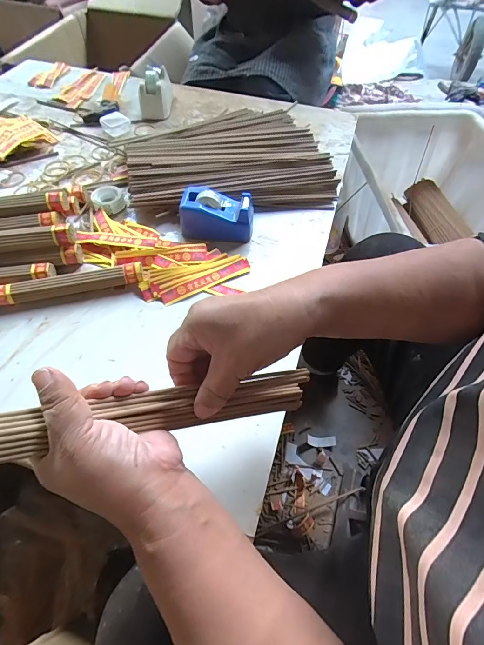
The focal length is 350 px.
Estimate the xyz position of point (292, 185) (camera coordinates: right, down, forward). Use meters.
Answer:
(0.078, -0.212, 0.537)

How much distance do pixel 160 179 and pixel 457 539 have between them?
1.708ft

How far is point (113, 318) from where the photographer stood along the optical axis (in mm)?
421

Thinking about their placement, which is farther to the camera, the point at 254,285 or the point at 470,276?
the point at 254,285

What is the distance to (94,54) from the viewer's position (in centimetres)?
121.1

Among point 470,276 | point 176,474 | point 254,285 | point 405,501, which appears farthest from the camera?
point 254,285

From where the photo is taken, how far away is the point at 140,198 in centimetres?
50.7

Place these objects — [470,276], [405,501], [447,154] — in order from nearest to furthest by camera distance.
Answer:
[405,501] < [470,276] < [447,154]

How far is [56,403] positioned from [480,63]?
9.608ft

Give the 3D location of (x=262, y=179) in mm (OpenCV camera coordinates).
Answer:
(32, -219, 532)

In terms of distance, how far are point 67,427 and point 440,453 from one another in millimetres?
220

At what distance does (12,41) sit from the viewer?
1.65 m

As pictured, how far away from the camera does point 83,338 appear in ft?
1.33

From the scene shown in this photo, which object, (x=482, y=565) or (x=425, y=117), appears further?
(x=425, y=117)

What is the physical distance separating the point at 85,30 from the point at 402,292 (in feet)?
4.55

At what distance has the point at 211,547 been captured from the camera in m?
0.21

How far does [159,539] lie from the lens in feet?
0.65

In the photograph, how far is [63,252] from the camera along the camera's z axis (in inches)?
17.63

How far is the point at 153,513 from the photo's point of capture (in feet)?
0.65

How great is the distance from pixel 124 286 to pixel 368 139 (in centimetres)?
93.4

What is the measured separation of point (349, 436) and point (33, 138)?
0.85 m

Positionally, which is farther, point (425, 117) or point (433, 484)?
point (425, 117)

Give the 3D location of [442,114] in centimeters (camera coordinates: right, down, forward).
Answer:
(54.8, -56.9, 95.1)
